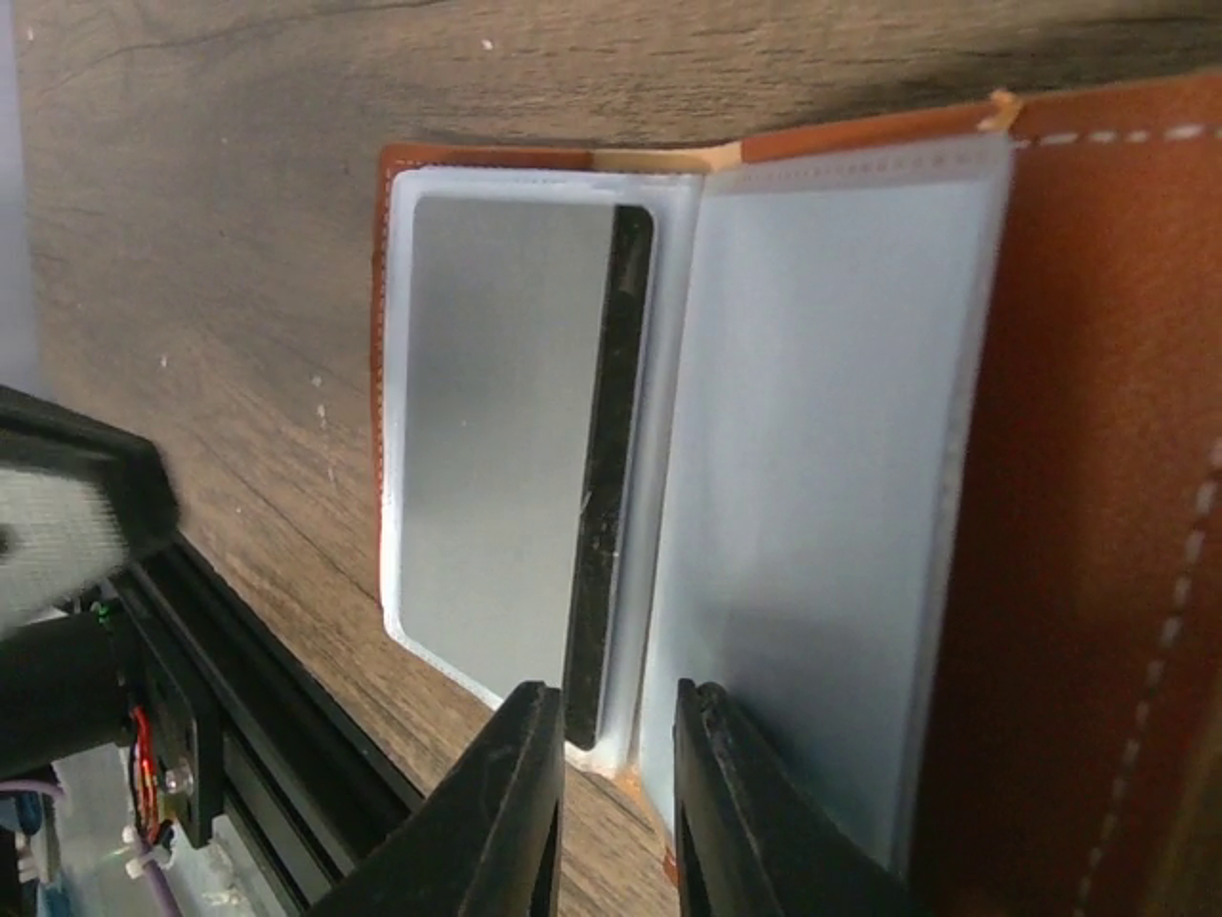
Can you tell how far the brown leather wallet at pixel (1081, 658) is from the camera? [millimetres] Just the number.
70
